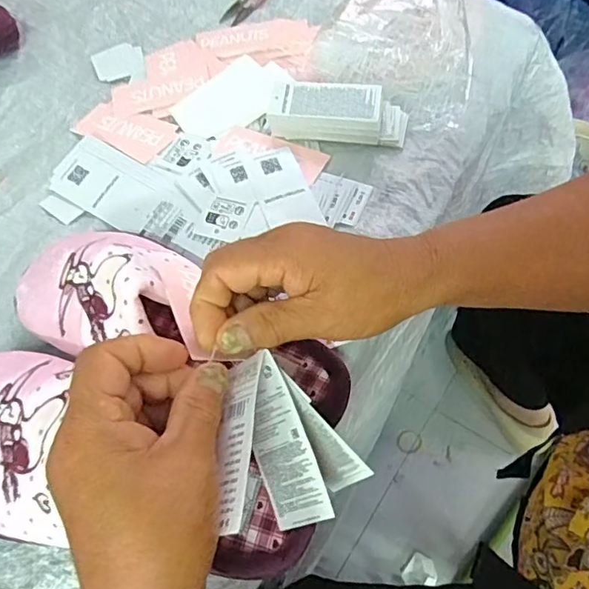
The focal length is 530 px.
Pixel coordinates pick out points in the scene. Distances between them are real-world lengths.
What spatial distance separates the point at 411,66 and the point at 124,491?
0.440m

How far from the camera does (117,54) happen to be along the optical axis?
558mm

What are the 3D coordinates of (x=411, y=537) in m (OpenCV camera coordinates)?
(0.177, 0.366, 0.787)

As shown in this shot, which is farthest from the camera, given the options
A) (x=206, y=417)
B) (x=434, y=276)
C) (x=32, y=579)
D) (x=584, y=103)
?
(x=584, y=103)

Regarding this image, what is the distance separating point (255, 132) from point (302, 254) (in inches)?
9.55

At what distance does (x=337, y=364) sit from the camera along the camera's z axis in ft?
1.126

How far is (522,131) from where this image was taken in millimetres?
631

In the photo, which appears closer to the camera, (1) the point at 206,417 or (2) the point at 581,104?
(1) the point at 206,417

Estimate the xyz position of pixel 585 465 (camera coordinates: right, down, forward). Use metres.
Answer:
(0.182, 0.107, 0.320)

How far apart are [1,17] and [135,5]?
0.131 m

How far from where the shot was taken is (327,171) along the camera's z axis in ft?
1.510

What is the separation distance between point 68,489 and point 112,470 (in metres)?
0.021

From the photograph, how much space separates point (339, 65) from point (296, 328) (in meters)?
0.316

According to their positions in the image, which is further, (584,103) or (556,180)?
(584,103)

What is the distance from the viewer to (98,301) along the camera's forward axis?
33.9 centimetres

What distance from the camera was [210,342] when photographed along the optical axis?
288 mm

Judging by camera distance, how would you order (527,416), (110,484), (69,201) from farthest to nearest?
(527,416) → (69,201) → (110,484)

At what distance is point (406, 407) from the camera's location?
0.883 m

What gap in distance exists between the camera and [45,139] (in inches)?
19.89

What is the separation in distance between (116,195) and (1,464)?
237 millimetres

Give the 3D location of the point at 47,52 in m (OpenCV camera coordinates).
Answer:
(-0.250, -0.245, 0.563)

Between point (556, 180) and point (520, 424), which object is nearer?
point (556, 180)

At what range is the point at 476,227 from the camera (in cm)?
29.7
